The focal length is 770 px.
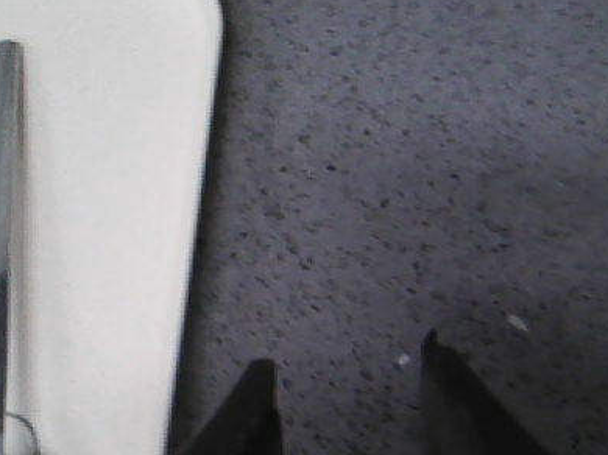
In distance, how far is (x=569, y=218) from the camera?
9.82 inches

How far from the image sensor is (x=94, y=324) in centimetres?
24.5

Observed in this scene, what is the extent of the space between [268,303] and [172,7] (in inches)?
4.25

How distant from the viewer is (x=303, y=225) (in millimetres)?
251

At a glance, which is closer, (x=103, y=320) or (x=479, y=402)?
(x=479, y=402)

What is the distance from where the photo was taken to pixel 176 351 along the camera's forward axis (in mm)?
230

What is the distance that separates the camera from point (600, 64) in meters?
0.262

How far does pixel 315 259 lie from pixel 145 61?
3.54 inches

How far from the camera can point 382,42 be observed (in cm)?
26.6

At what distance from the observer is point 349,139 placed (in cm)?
25.8

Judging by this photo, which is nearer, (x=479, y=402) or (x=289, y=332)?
(x=479, y=402)

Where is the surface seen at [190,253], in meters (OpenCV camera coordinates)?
(-0.034, 0.008, 0.236)

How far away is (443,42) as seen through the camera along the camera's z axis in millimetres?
266

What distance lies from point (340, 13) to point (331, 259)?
0.291ft

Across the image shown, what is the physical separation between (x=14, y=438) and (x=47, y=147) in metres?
0.092

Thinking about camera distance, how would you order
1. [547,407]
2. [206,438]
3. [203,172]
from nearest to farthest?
[206,438], [547,407], [203,172]

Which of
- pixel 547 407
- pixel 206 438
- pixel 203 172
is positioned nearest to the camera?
pixel 206 438

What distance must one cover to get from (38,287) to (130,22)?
95mm

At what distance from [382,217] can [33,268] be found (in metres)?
0.113

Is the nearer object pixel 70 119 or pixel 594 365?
pixel 594 365

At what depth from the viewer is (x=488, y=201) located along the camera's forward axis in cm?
25.1

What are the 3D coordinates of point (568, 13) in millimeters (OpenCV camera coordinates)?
(94, -76, 267)

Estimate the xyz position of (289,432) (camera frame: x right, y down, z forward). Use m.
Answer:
(-0.004, 0.062, 0.237)
